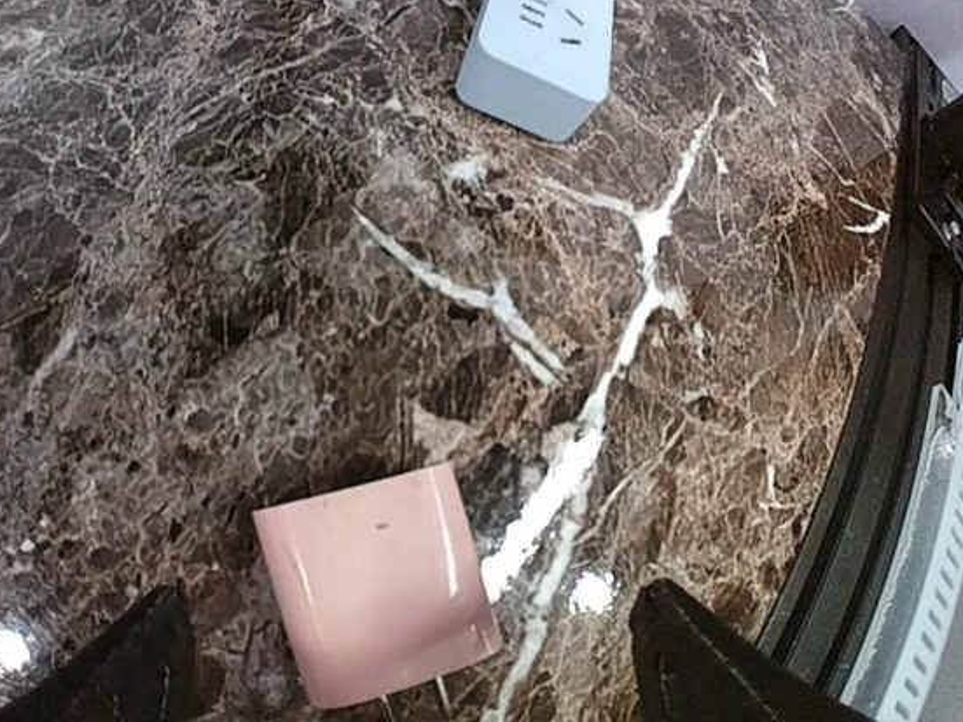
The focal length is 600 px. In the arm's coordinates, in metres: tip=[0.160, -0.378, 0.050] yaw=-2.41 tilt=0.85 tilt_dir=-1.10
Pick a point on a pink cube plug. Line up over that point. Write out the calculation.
Pink cube plug: at (378, 583)
Where the gripper would land: (402, 614)
Gap right in the image ~ -0.005 m
Gap up in the image ~ 0.007 m
Image right, in the arm's axes = (cos(yaw), sin(yaw)) = (cos(-2.41), sin(-2.41)) = (-0.744, -0.668)
Image up, in the arm's axes = (-sin(yaw), cos(yaw)) = (0.668, -0.744)
Move = gap right * image right + gap up * image up = -0.005 * (-0.744, -0.668) + 0.007 * (0.668, -0.744) = (0.008, -0.002) m
Goal = tip + move = (0.160, -0.378) + (0.008, -0.002) = (0.168, -0.380) m
Distance to move = sqrt(0.008**2 + (-0.002)**2) = 0.008 m
Already lined up (within 0.02 m)? 0.008 < 0.02, so yes
